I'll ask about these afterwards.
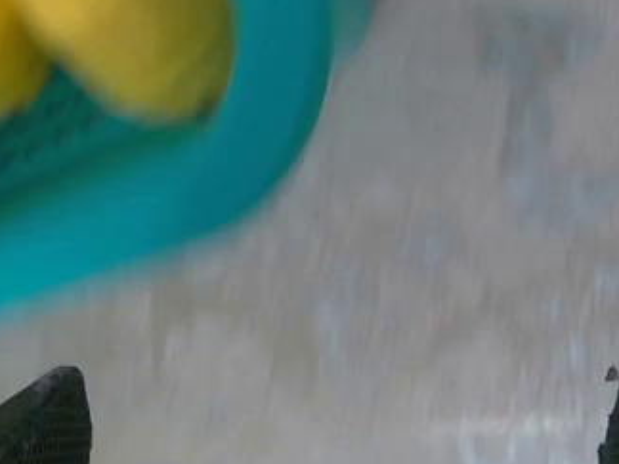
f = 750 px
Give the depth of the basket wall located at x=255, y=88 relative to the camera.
Approximately 10.2 centimetres

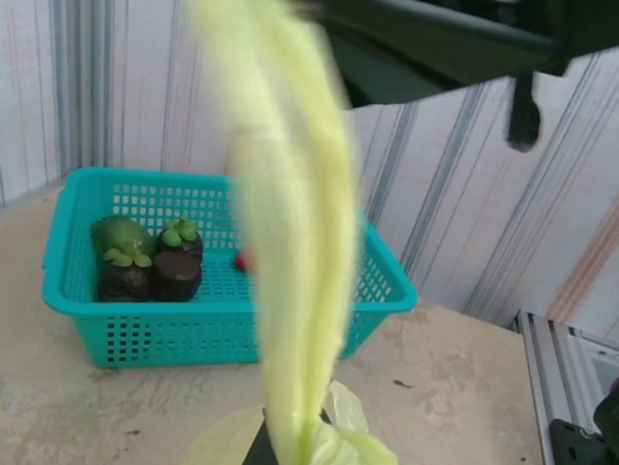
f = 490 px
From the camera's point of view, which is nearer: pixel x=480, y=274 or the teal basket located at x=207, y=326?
The teal basket located at x=207, y=326

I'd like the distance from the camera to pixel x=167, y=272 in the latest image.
Approximately 52.5 centimetres

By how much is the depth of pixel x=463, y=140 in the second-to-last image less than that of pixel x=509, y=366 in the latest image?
41.4 centimetres

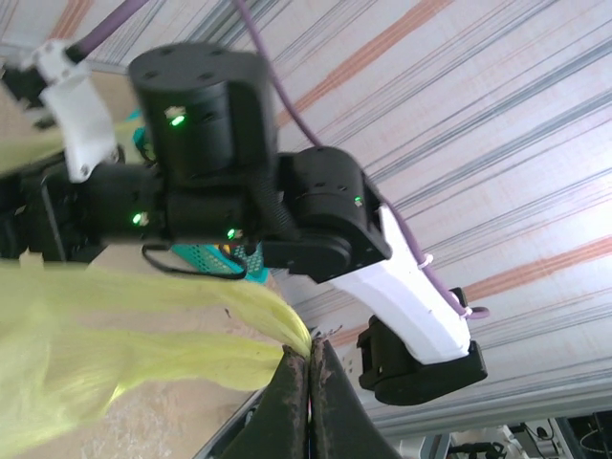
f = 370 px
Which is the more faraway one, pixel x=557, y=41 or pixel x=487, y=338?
Pixel x=487, y=338

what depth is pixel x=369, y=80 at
Approximately 75.6 centimetres

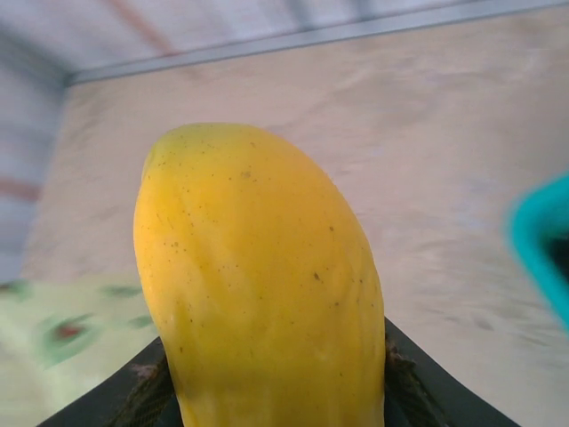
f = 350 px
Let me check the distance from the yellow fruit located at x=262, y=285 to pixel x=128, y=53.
Approximately 71.7 centimetres

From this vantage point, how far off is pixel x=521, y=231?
Approximately 24.0 centimetres

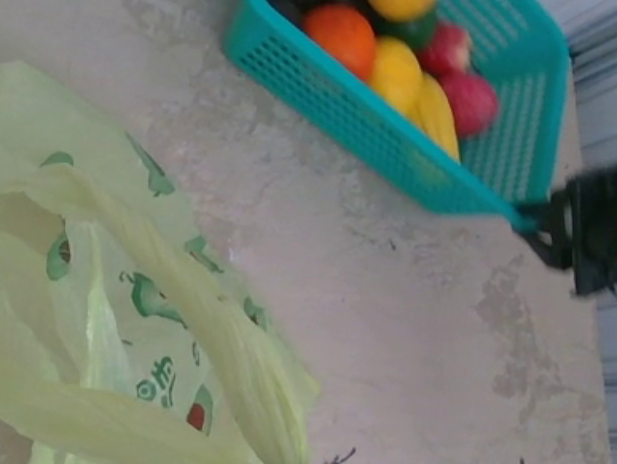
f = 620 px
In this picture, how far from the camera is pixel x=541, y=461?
Approximately 68.0 centimetres

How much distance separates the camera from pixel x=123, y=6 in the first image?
Approximately 17.1 centimetres

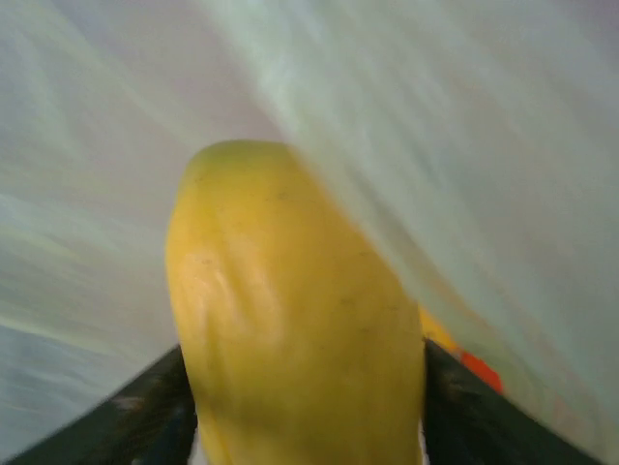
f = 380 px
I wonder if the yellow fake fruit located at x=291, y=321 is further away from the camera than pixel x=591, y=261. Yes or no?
No

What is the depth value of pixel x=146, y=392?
Approximately 6.9 centimetres

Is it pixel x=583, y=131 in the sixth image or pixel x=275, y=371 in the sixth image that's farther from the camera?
Pixel x=583, y=131 in the sixth image

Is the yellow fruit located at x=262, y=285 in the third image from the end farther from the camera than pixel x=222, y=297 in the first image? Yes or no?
No

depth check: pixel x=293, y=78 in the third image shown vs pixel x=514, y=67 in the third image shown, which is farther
Pixel x=293, y=78 in the third image shown

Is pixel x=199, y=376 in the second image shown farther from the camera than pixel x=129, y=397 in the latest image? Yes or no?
Yes

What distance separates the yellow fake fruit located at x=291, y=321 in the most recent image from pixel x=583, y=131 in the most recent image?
Approximately 23.1 centimetres

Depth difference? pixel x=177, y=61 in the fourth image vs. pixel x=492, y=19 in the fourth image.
Approximately 22.1 centimetres

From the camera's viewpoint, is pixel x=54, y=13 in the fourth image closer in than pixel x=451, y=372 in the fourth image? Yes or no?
No

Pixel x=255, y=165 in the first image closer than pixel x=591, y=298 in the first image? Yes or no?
Yes

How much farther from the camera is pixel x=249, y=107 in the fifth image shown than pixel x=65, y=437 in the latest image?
49.6 centimetres

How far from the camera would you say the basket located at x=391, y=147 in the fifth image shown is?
Approximately 55.5 centimetres

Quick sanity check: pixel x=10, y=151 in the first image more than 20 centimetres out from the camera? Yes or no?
Yes

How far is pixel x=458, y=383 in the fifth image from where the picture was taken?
Approximately 63.0 centimetres

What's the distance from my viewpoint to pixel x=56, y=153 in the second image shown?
Approximately 75.9 centimetres

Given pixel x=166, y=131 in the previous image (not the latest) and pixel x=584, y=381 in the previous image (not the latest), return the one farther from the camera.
Pixel x=584, y=381 in the previous image (not the latest)

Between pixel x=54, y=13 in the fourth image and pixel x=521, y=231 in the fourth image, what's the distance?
Approximately 71.4 centimetres

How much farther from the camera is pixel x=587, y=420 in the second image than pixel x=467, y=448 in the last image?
48.5 centimetres

